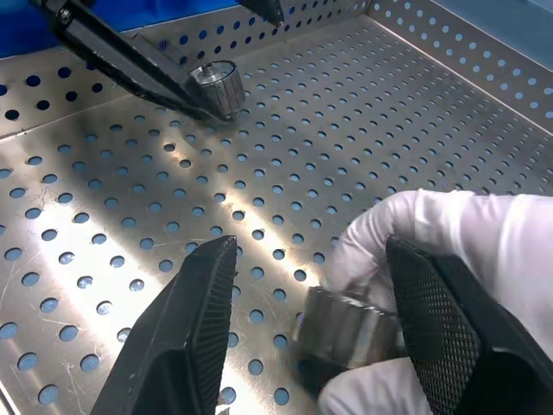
Identify whichever of the surface at 348,189 and the surface at 297,250 lies farther from the camera.
Answer:
surface at 348,189
I'd like the distance from the camera to the surface at 24,287. (Unit: metres) Digits only.
Answer:
0.149
Is it the case that the surface at 437,386 is closer to the camera than the surface at 101,185?
Answer:
yes
distance camera the surface at 438,276
(Unit: metres) Digits only.
Answer:
0.075
depth from camera for the surface at 408,337
(Unit: metres) Digits only.
Answer:
0.090
